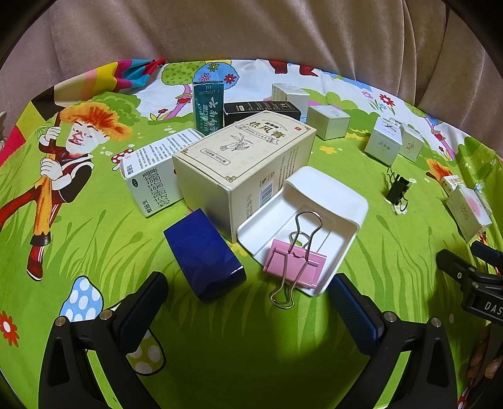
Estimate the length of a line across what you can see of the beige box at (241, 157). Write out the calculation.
True size ≈ 6.1 cm
Edge pixels: (213, 132), (278, 192)
Size in the image = sqrt((278 - 213)^2 + (192 - 132)^2) = 88 px
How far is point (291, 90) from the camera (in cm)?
24.5
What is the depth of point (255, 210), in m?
0.127
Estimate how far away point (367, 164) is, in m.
0.194
